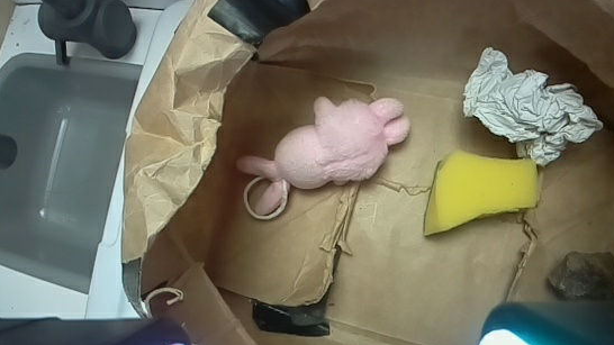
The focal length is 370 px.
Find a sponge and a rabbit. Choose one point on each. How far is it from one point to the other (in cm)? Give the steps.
Sponge: at (481, 191), depth ≈ 19.8 cm
Rabbit: at (335, 145), depth ≈ 20.0 cm
Offset across the image ≈ 8.2 cm
Depth offset = 20.0 - 19.8 = 0.2 cm
Straight-line distance = √(offset across the image² + depth offset²) = √(8.2² + 0.2²) = 8.2 cm
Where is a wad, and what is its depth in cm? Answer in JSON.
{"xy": [526, 106], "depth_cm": 18.0}
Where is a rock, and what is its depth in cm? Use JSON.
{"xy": [586, 274], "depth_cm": 19.1}
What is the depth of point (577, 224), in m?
0.21
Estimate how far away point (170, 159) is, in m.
0.14
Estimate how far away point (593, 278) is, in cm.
18.9
